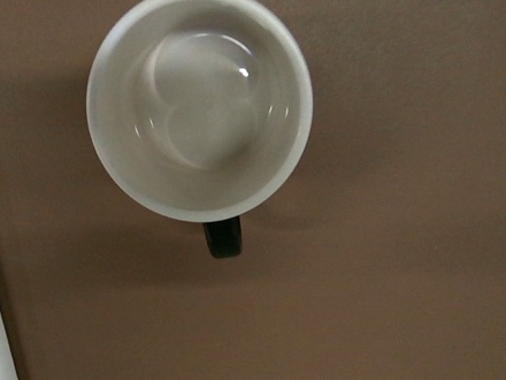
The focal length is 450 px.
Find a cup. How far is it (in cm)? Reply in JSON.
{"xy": [200, 104], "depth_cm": 26.7}
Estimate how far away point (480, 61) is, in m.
0.25
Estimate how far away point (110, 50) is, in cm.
20.0
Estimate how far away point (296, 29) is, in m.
0.25
